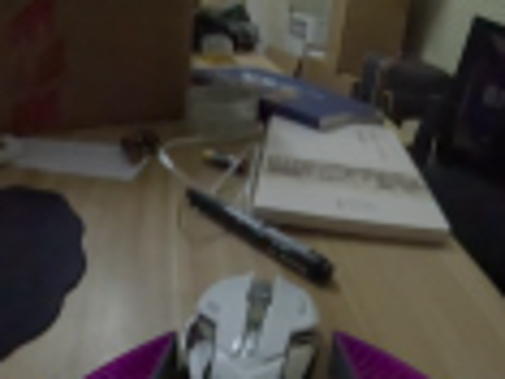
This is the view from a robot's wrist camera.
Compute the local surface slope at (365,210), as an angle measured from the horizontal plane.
~1°
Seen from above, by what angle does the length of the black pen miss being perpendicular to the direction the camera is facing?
~42°
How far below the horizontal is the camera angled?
~30°
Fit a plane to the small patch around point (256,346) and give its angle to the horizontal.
~3°
